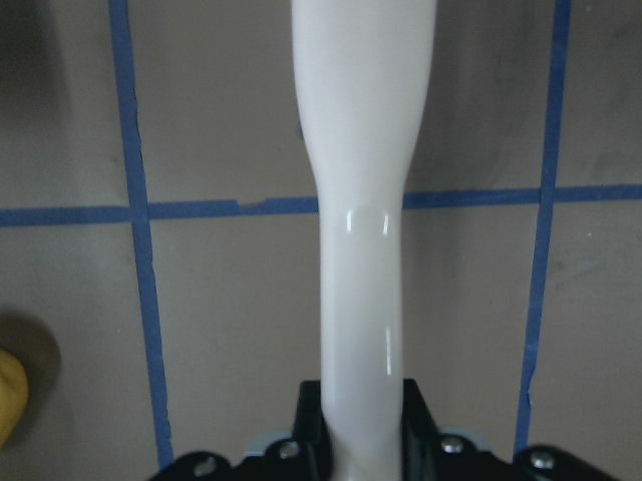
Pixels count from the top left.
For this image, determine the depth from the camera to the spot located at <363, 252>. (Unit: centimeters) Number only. 13.3
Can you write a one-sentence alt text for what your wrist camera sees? A glossy white object held in a dark gripper above a grey surface marked with a grid of blue lines.
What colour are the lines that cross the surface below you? Blue
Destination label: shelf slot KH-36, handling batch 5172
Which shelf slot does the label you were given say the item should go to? KH-36
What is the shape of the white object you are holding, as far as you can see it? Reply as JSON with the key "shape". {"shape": "long and rounded, wider at the far end"}
